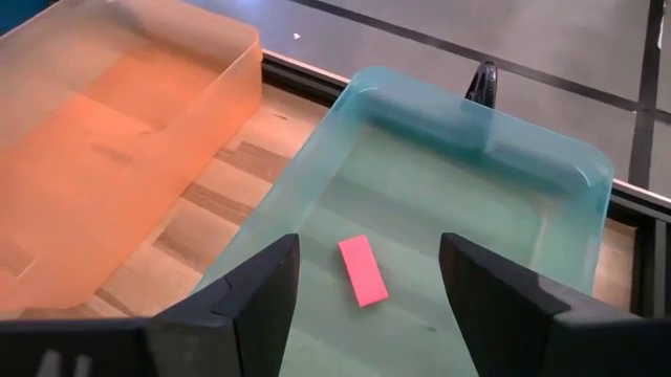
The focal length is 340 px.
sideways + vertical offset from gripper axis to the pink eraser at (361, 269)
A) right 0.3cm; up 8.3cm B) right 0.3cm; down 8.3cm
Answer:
B
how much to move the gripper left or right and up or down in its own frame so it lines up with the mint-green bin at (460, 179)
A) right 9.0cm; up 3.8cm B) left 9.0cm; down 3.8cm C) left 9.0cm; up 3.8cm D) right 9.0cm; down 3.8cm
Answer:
D
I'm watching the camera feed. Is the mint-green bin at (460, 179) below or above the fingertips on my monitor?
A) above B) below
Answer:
A
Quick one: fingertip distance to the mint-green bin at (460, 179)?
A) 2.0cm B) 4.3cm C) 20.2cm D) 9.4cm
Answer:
C
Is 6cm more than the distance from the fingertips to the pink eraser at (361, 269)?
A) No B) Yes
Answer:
A
